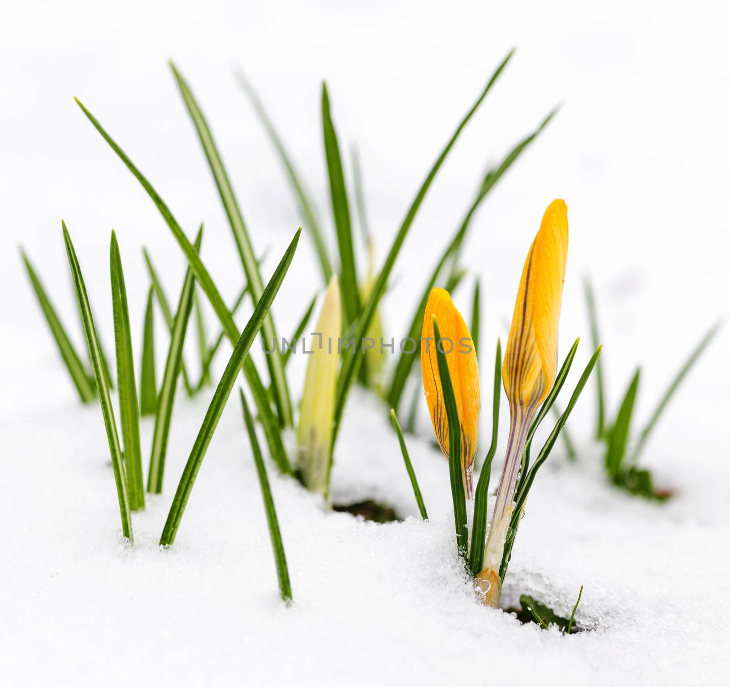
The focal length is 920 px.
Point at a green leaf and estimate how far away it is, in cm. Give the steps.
Position in the image: (391, 261)
Edge pixels: (330, 468), (508, 54)
Size in the image = sqrt((508 - 330)**2 + (468 - 54)**2) = 451 px
Real size ~ 11.6 cm
Distance from the camera = focal length * real size / size in the image = 920 * 11.6 / 451 = 23.7 cm
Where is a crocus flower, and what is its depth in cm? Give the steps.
Position in the image: (527, 369)
Edge pixels: (486, 602), (559, 200)
Size in the image = sqrt((559 - 486)**2 + (602 - 200)**2) = 409 px
Real size ~ 7.5 cm
Distance from the camera = focal length * real size / size in the image = 920 * 7.5 / 409 = 16.9 cm
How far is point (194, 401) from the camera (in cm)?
28.1
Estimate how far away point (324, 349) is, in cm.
22.7
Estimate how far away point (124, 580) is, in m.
0.183
